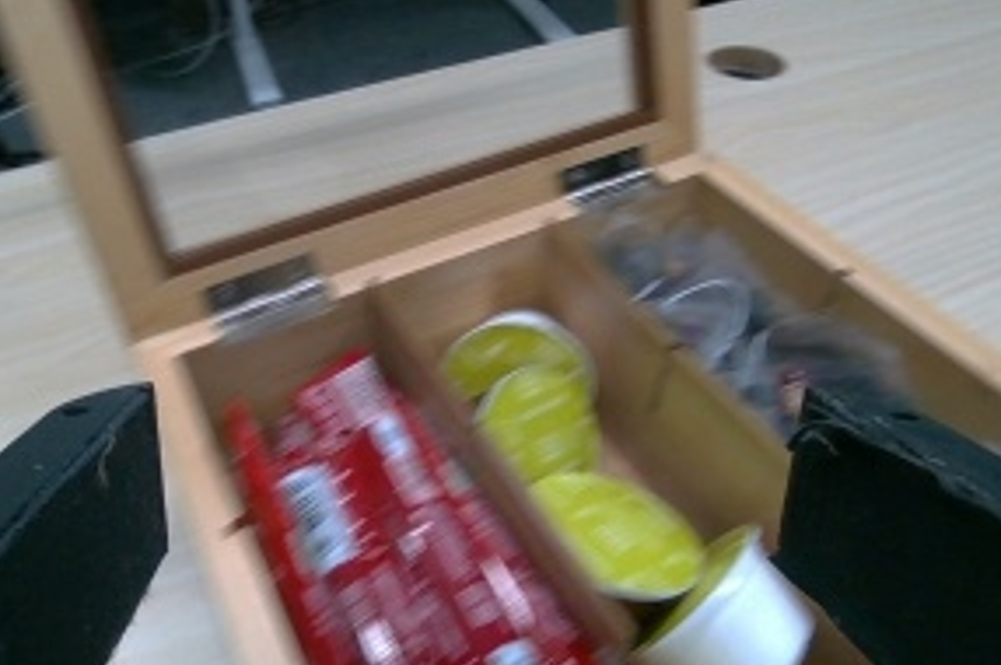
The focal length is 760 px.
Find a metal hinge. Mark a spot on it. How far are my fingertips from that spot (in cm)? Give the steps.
Where the fingertips would meet: at (470, 436), depth: about 11.4 cm
Metal hinge: at (274, 295), depth: about 25.2 cm
Forward = object depth - fingertip depth = 25.2 - 11.4 = 13.8 cm
Right of the fingertips: about -5.3 cm
Down from the fingertips: about -3.7 cm
Distance = sqrt(forward^2 + right^2 + down^2) = sqrt(13.8^2 + (-5.3)^2 + (-3.7)^2) = 15.2 cm
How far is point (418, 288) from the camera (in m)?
0.26
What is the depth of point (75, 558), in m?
0.08
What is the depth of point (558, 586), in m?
0.18
